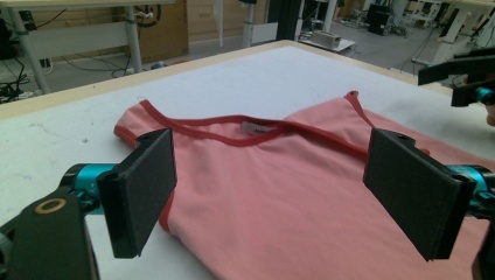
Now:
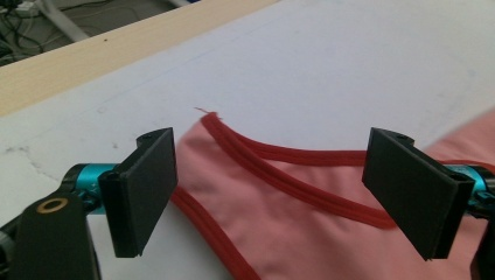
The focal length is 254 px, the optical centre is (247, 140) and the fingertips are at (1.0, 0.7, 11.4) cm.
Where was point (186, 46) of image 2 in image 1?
[141, 85]
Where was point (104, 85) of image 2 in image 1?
[89, 101]
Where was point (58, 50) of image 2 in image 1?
[61, 92]
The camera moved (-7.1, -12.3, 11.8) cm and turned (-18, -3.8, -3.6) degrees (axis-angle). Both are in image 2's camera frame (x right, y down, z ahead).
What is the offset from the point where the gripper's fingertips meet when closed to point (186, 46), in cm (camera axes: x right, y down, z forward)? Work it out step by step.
Same point in image 1: (141, 85)
Lens distortion: small
Without the rotation = (141, 85) rotated by (18, 3.8, 3.6) degrees = (154, -12)
Parallax in y = -12 − 46 = -58 px
Pixels from centre = -12 − 140 = -152 px
Depth = (focal length × move down − pixels from centre × move ahead) ÷ parallax = (254 × (-12.3) − (-152) × 11.8) ÷ (-58) = (-3124.2 − (-1793.6)) ÷ (-58) = -1330.6 ÷ (-58) = 22.9 cm
Right of the camera = (x − centre x) × depth ÷ focal length = (186 − 247) × 22.9 ÷ 254 = -5.5 cm
Down from the camera = (y − centre y) × depth ÷ focal length = (46 − 140) × 22.9 ÷ 254 = -8.5 cm
Offset = (right, down, depth) − fingertips = (-5.5, -8.5, 22.9) − (1.0, 0.7, 11.4) = (-6.5, -9.2, 11.5) cm
Between the fingers? no
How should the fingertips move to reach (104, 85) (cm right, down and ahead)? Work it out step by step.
Same point in image 1: (89, 101)
Lens distortion: small
Without the rotation = (89, 101) rotated by (18, 3.8, 3.6) degrees = (101, 5)
Parallax in y = 5 − 85 = -80 px
Pixels from centre = 5 − 140 = -135 px
Depth = (focal length × move down − pixels from centre × move ahead) ÷ parallax = (254 × (-12.3) − (-135) × 11.8) ÷ (-80) = (-3124.2 − (-1593)) ÷ (-80) = -1531.2 ÷ (-80) = 19.1 cm
Right of the camera ≈ -10.9 cm
Down from the camera ≈ -4.1 cm
Offset = (right, down, depth) − fingertips = (-10.9, -4.1, 19.1) − (1.0, 0.7, 11.4) = (-11.9, -4.8, 7.7) cm
Between the fingers? no
